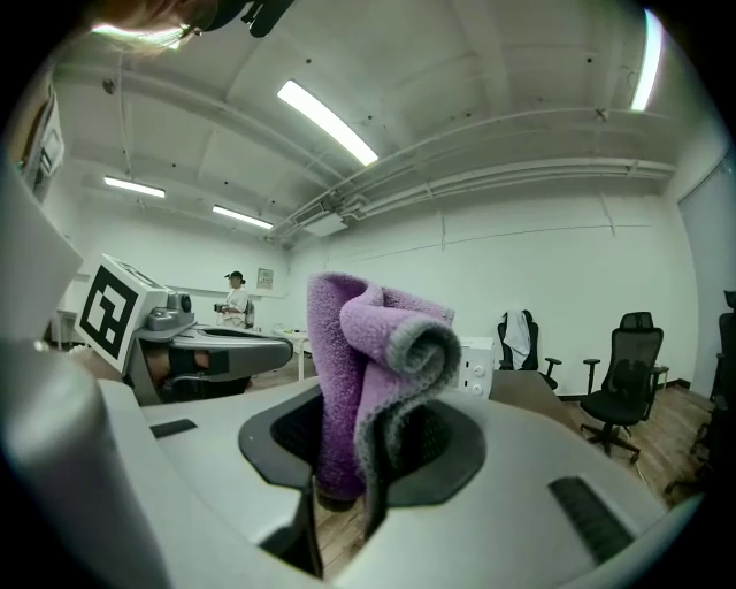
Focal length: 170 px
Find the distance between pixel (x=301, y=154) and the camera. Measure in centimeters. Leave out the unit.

228.2

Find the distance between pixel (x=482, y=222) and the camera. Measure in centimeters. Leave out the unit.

212.9

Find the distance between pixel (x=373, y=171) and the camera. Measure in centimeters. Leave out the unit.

262.4

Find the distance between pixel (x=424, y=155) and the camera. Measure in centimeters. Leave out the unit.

208.6

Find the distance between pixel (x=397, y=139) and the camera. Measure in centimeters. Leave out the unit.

212.3

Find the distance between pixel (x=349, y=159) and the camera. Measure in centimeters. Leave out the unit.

245.8

